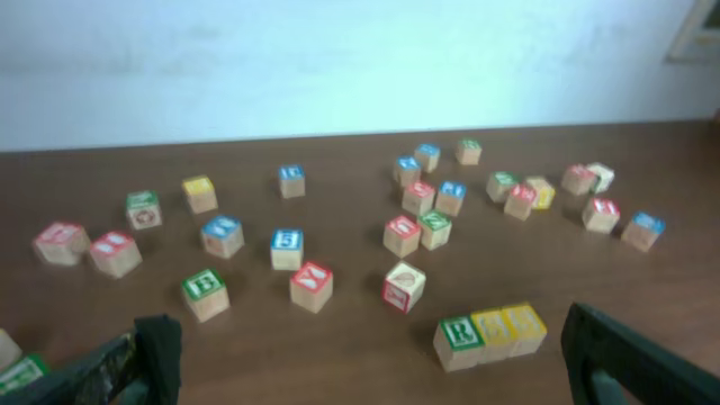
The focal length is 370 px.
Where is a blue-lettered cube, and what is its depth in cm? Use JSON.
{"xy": [286, 246], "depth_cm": 38.1}
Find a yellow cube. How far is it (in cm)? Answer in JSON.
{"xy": [525, 325], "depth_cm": 32.1}
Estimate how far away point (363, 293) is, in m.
0.38
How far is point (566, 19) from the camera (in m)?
0.64
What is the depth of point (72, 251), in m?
0.38
